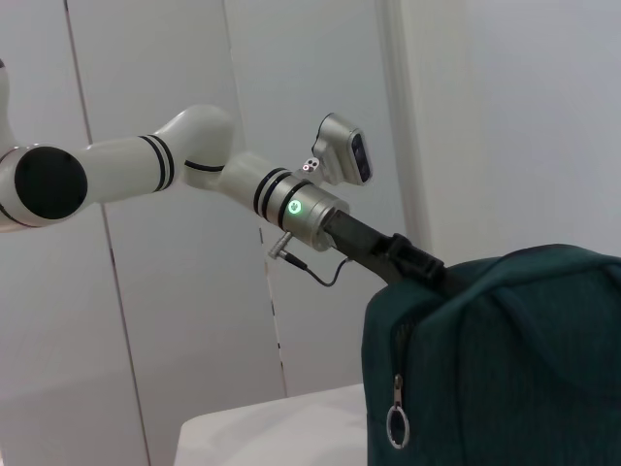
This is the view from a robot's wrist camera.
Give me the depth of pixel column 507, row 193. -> Roughly 1.00 meters.
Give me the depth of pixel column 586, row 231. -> Roughly 0.80 meters.
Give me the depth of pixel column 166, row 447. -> Roughly 1.68 meters.
